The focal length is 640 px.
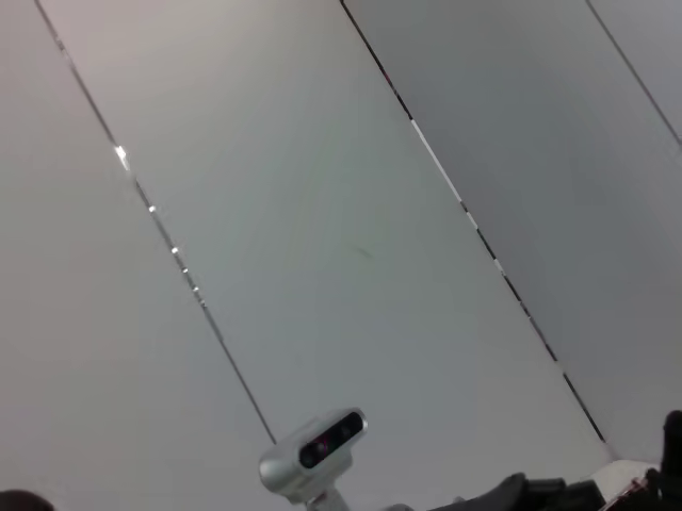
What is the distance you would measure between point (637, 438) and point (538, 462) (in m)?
0.135

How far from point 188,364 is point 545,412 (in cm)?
49.6

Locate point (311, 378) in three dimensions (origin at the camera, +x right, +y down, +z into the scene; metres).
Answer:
(-0.049, 0.164, 0.871)

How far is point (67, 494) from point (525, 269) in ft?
2.147

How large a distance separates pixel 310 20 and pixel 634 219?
54.1cm

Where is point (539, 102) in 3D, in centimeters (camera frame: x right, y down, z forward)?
(21.0, -17.0, 71.3)

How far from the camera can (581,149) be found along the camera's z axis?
690mm

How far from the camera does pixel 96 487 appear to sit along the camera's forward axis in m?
0.810

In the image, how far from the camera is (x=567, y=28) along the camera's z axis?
63.3cm

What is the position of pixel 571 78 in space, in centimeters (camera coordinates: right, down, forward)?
(22.5, -18.1, 65.6)

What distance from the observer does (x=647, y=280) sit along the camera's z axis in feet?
2.277

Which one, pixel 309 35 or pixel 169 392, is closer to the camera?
pixel 169 392

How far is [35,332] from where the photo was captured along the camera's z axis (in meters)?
0.832

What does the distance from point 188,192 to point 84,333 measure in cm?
22.8

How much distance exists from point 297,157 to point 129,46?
0.275 metres

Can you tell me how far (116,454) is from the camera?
2.690 ft

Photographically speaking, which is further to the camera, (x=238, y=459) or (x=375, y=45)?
(x=375, y=45)

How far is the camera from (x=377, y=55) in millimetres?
943

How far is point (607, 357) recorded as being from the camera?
2.675ft

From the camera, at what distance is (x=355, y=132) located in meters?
0.935
